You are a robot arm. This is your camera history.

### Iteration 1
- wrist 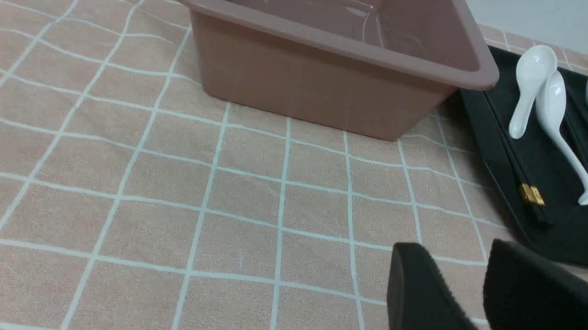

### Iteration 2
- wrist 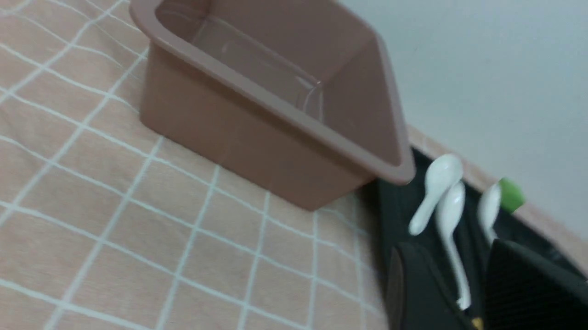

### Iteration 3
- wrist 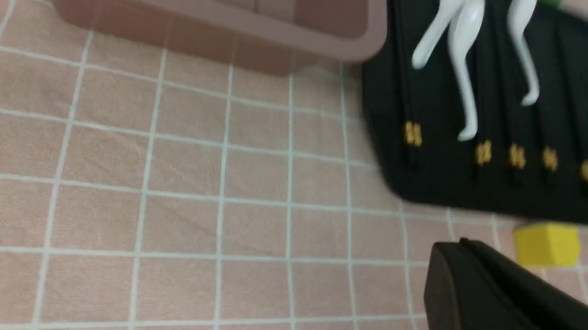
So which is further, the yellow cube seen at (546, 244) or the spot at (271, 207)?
The yellow cube seen at (546, 244) is the more distant one.
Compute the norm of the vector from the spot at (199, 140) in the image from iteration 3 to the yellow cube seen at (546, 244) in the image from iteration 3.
Best guess: 0.284 m.
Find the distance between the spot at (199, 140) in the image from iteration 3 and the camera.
I'd estimate 0.276 m.
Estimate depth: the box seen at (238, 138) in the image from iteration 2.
0.295 m, roughly.
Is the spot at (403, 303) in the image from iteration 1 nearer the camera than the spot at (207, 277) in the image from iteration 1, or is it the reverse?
That's the spot at (403, 303) in the image from iteration 1.
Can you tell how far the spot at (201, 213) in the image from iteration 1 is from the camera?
I'd estimate 0.243 m.
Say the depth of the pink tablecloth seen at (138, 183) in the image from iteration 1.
It's about 0.246 m away.
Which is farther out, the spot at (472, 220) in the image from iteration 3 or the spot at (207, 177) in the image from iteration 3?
I think the spot at (472, 220) in the image from iteration 3.
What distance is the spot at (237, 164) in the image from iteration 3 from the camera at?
Around 0.280 m.
